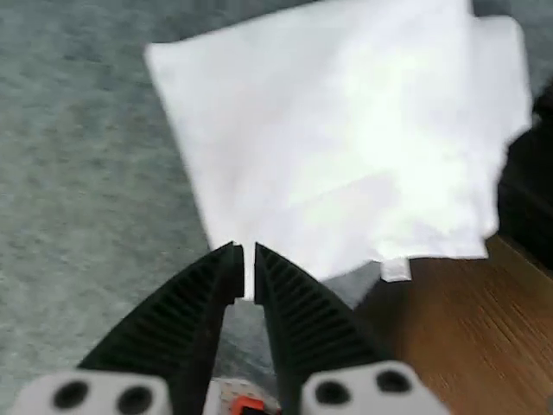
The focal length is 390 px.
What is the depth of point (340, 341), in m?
0.090
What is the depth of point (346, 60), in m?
0.193
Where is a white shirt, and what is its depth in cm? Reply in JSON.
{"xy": [346, 139], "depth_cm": 20.7}
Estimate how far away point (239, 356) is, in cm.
27.3
